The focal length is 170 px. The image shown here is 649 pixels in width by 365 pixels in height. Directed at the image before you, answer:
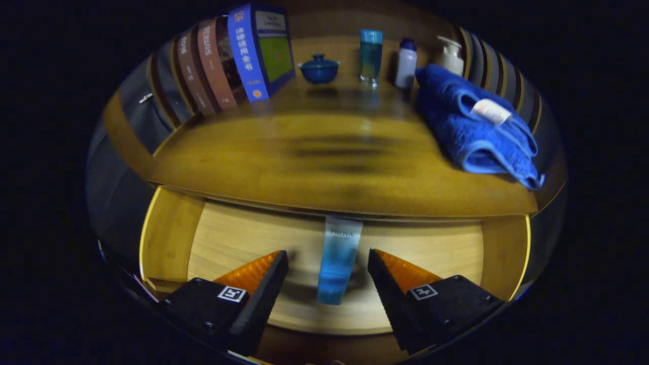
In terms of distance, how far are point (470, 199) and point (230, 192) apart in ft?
0.61

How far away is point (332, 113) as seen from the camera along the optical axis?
16.5cm

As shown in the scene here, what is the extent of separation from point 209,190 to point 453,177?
0.664ft

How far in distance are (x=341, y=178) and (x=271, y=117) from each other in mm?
129

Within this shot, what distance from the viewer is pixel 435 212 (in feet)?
0.31

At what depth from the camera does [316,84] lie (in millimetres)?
228

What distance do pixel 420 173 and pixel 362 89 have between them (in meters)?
0.19

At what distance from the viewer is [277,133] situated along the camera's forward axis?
150 mm

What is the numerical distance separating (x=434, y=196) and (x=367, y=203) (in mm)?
50

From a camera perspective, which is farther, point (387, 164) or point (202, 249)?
point (202, 249)

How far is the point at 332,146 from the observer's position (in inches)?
5.24

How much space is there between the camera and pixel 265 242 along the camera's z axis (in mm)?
197

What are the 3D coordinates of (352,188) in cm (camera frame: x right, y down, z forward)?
(1.6, 0.0, 10.8)

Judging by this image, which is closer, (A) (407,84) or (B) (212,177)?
(B) (212,177)

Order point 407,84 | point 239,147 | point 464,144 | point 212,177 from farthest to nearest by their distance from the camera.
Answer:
point 407,84, point 239,147, point 212,177, point 464,144

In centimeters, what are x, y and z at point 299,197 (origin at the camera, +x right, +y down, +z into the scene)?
(-1.8, 0.6, 10.6)

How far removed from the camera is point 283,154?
0.13 m

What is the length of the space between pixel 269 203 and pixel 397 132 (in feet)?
0.44

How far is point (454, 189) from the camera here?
0.332 ft

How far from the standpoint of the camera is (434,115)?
0.417 ft

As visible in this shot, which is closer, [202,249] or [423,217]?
[423,217]

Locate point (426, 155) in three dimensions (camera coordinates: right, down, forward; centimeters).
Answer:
(8.4, -3.3, 12.2)

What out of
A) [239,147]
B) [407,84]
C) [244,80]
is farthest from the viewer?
[407,84]
